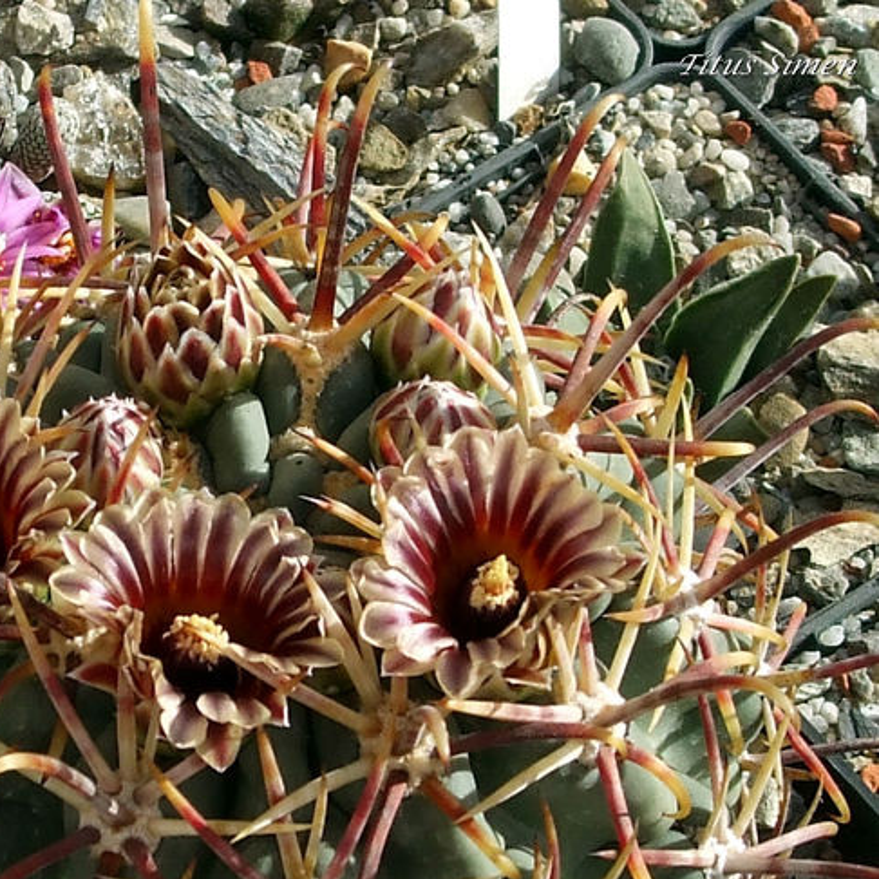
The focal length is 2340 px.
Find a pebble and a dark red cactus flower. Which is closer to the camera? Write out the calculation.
Pebble: pixel (105, 134), depth: about 51.1 cm
Dark red cactus flower: pixel (196, 612), depth: about 27.1 cm
Comparison: 27.1 < 51.1
Answer: dark red cactus flower
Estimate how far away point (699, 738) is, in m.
0.290
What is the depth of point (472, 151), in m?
0.519
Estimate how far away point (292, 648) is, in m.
0.266
